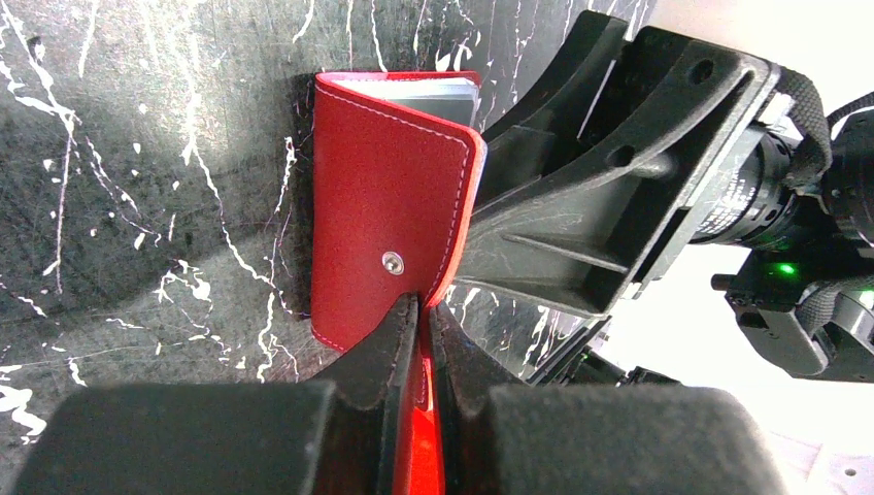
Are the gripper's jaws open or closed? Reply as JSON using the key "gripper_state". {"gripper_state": "closed"}
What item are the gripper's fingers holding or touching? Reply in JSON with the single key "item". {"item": "red wallet-like case with stitched edges"}
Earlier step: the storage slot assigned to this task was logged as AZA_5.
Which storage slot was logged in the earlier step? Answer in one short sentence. The logged storage slot was AZA_5.
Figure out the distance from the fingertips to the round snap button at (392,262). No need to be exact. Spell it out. Two centimetres
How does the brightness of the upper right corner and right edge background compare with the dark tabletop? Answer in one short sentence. The background on the right is very bright and washed out, while the tabletop is much darker.
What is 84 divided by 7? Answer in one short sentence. 84 divided by 7 is 12.
